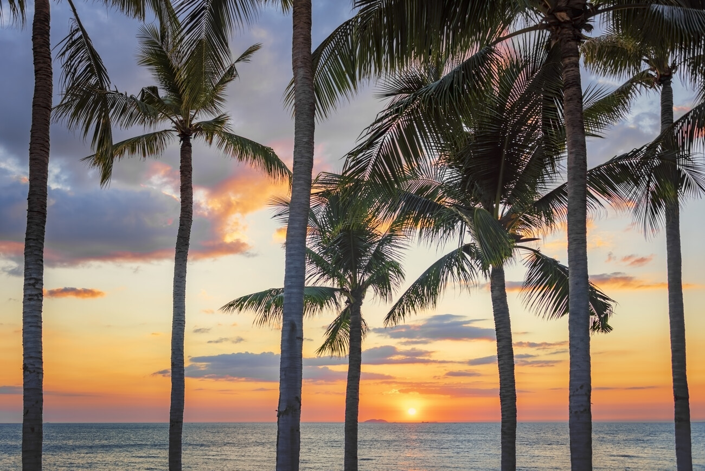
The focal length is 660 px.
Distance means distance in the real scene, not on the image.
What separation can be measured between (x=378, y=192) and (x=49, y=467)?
51.3 metres

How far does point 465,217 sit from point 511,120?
2.13 meters

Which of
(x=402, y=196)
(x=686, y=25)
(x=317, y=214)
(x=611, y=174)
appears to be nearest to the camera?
(x=686, y=25)

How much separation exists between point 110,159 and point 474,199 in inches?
347

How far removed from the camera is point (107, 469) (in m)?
51.4

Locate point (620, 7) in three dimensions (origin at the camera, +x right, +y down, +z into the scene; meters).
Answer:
(3.82, -3.25, 9.45)

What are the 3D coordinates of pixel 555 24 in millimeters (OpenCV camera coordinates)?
(2959, -3078, 9664)

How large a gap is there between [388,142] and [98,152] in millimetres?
6717

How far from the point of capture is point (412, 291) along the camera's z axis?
1814 cm

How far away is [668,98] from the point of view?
15562mm

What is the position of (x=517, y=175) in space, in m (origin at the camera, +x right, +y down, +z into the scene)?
(3.51, -1.28, 14.16)

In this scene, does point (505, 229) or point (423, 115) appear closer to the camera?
point (423, 115)

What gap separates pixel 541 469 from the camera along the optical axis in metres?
48.8

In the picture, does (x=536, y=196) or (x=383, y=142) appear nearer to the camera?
(x=383, y=142)

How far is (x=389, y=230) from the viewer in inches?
822

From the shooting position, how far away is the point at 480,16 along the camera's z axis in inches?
397

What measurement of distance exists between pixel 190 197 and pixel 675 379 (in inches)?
473

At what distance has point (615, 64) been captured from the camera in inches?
629

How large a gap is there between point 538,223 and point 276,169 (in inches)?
276

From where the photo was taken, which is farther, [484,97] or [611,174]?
[611,174]

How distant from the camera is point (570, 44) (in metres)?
9.54

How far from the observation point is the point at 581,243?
8.93 m

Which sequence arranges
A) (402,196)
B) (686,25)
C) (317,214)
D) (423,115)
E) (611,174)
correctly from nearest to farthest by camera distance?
(686,25)
(423,115)
(611,174)
(402,196)
(317,214)
